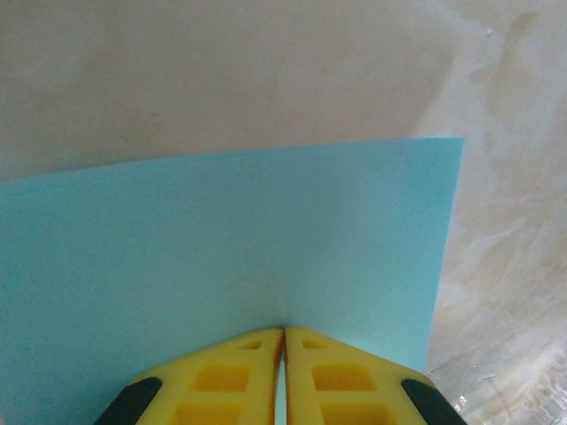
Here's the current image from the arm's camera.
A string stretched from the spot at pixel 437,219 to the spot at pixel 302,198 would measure 4.6 cm.
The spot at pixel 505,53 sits 7.8 cm from the camera.
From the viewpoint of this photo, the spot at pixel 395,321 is 11.1 cm away.
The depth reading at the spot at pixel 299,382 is 6.3 cm.
